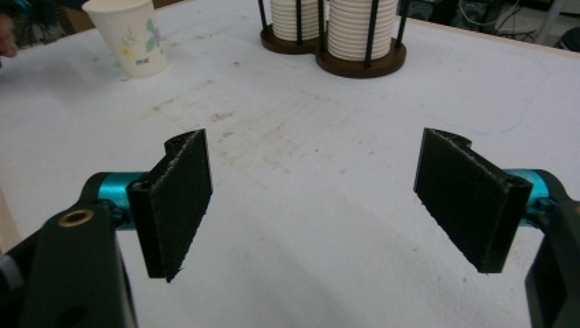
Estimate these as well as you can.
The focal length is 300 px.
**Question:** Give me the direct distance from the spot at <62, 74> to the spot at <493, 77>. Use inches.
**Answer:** about 20.4 inches

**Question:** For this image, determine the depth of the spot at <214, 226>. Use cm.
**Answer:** about 19.9 centimetres

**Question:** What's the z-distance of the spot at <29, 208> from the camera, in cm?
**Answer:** about 22.1 centimetres

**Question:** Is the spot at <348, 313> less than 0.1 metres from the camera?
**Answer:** no

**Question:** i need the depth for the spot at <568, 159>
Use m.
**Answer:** about 0.222 metres

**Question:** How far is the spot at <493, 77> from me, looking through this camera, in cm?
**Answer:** about 31.1 centimetres

